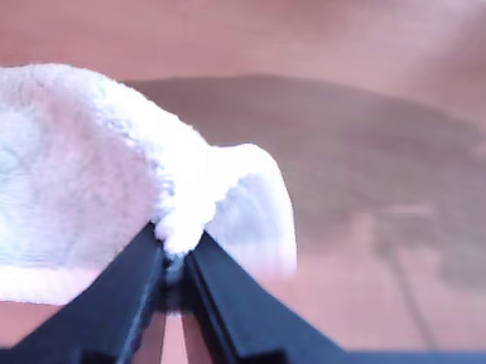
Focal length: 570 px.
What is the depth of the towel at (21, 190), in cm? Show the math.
Actual size ≈ 7.3 cm
Opposite edges: (15, 68), (28, 301)
Apparent size = √((28 − 15)² + (301 − 68)²) = 233 px
Depth = focal length × actual size ÷ apparent size = 570 × 7.3 ÷ 233 = 17.9 cm
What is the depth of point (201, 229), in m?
0.113
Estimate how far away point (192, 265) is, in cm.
10.6
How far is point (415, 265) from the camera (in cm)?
30.2
